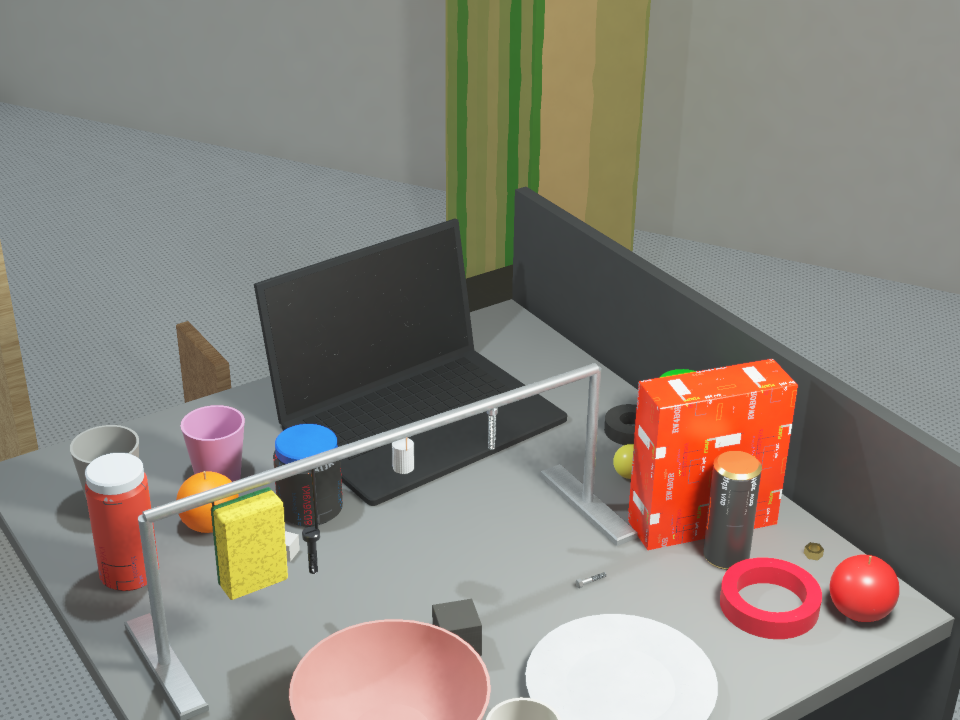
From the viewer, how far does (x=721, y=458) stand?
1.60 metres

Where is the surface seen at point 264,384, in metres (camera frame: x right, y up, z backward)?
(-0.295, -0.033, -1.973)

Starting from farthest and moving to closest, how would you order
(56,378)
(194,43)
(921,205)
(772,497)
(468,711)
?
(194,43) > (921,205) > (56,378) > (772,497) > (468,711)

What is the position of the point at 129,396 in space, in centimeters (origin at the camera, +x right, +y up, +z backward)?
(-88.5, -9.2, -364.6)

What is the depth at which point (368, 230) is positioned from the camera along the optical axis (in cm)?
446.1

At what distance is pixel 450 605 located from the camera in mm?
1525

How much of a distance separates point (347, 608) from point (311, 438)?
0.21 metres

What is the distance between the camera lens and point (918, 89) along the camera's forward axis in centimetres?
391.6

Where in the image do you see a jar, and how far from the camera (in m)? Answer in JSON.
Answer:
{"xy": [300, 484], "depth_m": 1.668}

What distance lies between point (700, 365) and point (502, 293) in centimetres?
125.0

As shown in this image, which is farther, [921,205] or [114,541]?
[921,205]

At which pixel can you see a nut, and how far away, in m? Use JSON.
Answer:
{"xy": [813, 551], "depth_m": 1.660}

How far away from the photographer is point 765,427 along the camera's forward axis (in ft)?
5.36

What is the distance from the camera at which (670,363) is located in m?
1.91

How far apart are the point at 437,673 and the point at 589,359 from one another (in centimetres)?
68.6

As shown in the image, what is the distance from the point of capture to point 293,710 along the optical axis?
1.36m

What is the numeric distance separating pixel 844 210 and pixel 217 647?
3.05m

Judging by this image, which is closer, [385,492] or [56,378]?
[385,492]

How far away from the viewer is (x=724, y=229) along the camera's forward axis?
171.62 inches
